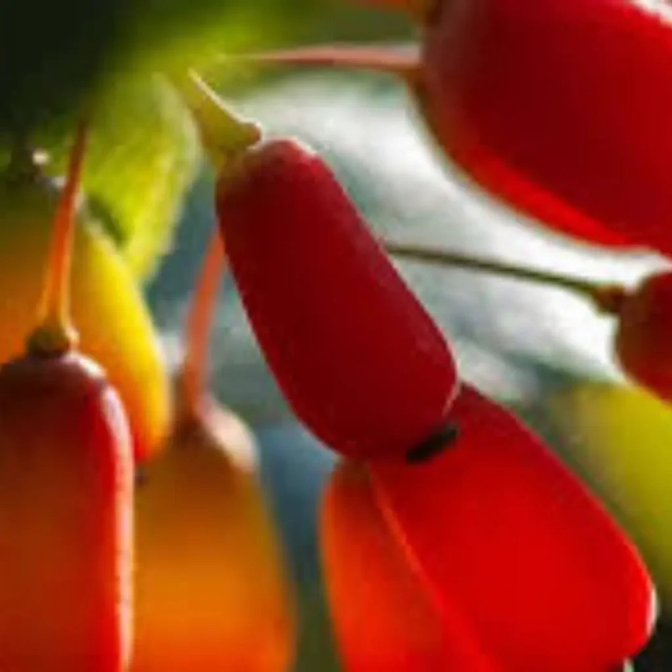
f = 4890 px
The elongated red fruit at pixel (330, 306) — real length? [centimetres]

1.0 cm

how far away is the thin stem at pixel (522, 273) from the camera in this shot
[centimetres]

16.6 cm

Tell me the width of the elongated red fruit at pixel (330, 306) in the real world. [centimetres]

0.5 cm

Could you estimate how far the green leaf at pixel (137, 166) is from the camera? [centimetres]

17.0 cm

